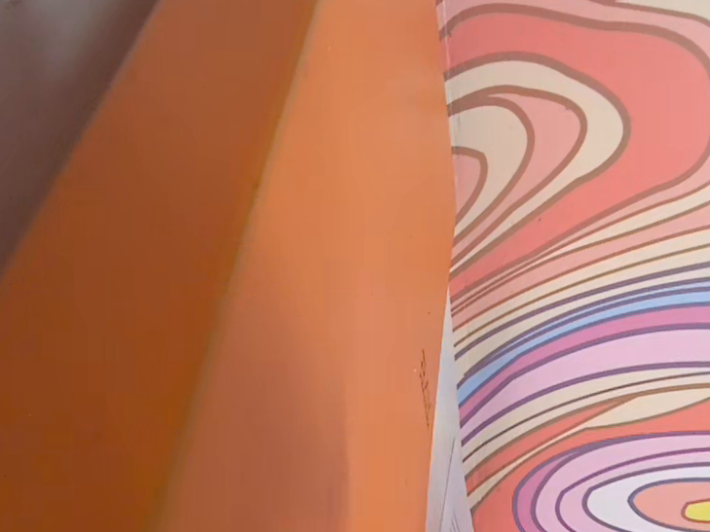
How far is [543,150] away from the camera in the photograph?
397 millimetres

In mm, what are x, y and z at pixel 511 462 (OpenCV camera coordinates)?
(131, 154, 521)

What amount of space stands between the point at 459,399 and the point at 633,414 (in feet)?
0.429

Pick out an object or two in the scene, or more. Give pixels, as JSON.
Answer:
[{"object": "orange cover", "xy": [208, 376]}]

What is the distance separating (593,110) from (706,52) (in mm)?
62

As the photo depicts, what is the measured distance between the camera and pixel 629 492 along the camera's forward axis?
50.5cm

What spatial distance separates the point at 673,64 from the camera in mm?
359

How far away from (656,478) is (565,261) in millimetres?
201

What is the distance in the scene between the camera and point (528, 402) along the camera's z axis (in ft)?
1.606

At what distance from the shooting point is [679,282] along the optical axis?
41.6 centimetres

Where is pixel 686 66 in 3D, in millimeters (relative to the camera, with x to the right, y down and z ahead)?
(181, -99, 358)

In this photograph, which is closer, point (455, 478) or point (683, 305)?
point (683, 305)

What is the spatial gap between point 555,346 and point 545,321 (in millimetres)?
21

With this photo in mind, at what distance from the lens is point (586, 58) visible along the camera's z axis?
0.368m

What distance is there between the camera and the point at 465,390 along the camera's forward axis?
497 mm

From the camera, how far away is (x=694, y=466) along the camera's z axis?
1.560 ft

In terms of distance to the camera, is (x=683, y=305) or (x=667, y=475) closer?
(x=683, y=305)
